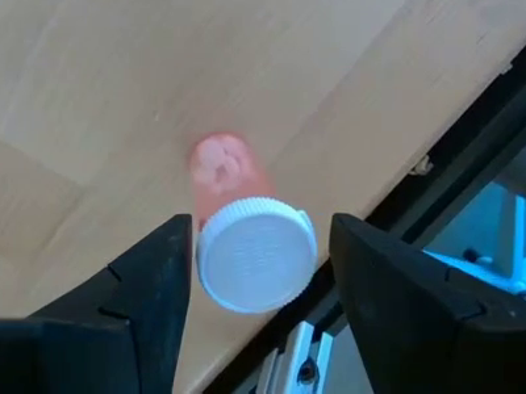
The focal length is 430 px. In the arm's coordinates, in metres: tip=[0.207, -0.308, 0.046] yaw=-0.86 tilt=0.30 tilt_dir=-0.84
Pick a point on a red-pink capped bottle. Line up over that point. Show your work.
Red-pink capped bottle: at (245, 248)
Going straight down, the gripper lands at: (255, 236)
Offset right in the image ≈ -0.009 m
Offset up in the image ≈ 0.008 m, after correcting for the viewing angle (in raw pixels, the point is below the landing spot)
Image right, in the arm's axes = (cos(yaw), sin(yaw)) = (cos(-0.86), sin(-0.86)) = (0.652, -0.758)
Image up, in the arm's axes = (-sin(yaw), cos(yaw)) = (0.758, 0.652)
Move = offset right × image right + offset up × image up = -0.009 × (0.652, -0.758) + 0.008 × (0.758, 0.652) = (0.000, 0.012) m
New position = tip + move = (0.207, -0.308) + (0.000, 0.012) = (0.207, -0.296) m
Distance to move = √(0.000² + 0.012²) = 0.012 m
Lined up already (within 0.02 m)? 0.012 < 0.02, so yes
